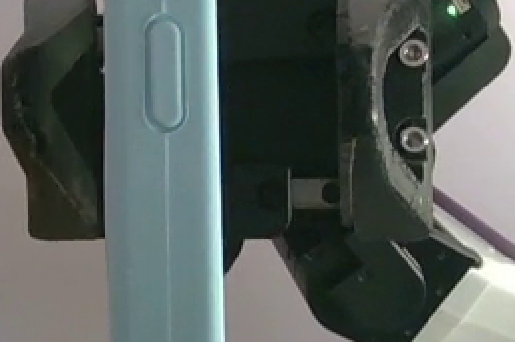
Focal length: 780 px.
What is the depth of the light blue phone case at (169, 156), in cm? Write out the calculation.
True span ≈ 1.1 cm
Endpoints: (106, 158), (219, 155)
Apparent span = √((219 − 106)² + (158 − 155)²) = 113 px
Depth = focal length × true span / apparent span = 780 × 1.1 / 113 = 7.6 cm
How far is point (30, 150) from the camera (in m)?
0.151
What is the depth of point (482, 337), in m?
0.350
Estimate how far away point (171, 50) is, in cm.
7.8
